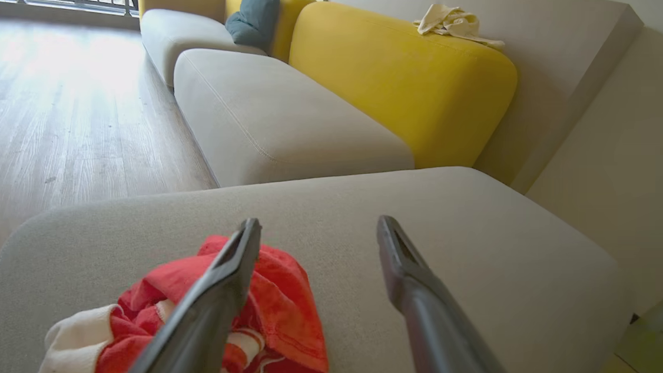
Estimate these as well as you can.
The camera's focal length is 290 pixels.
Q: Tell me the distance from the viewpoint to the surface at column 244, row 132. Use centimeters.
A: 77.1 centimeters
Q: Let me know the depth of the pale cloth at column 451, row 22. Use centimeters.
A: 95.0 centimeters
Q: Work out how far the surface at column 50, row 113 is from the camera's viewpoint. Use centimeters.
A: 118.5 centimeters
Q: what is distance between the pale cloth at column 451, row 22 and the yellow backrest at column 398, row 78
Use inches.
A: 9.4 inches
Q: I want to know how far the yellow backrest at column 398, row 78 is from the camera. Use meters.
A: 0.982 meters
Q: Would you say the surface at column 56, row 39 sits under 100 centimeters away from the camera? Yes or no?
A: no
